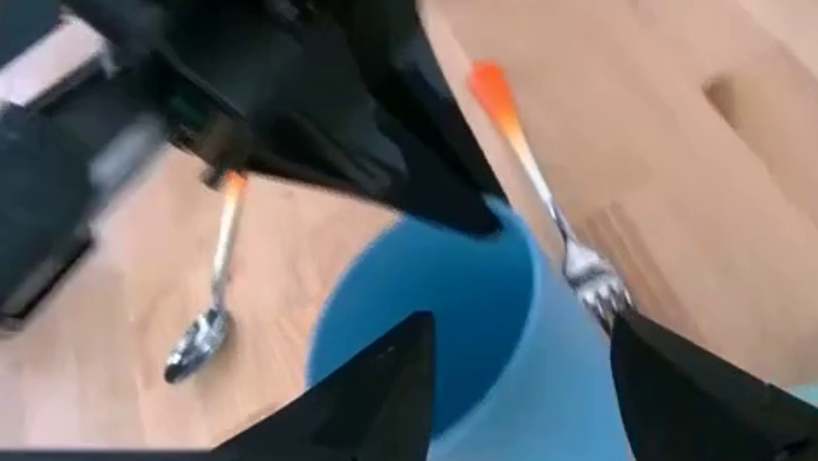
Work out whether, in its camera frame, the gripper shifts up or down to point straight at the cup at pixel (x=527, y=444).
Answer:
down
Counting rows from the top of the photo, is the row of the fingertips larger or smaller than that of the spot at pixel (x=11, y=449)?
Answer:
smaller
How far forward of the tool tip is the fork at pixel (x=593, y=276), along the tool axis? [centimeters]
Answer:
15.4
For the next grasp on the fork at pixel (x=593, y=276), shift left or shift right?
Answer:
right
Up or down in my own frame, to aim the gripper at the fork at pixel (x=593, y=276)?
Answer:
down
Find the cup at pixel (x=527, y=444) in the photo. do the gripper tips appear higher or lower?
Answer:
higher
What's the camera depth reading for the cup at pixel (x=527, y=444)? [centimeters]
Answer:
14.2
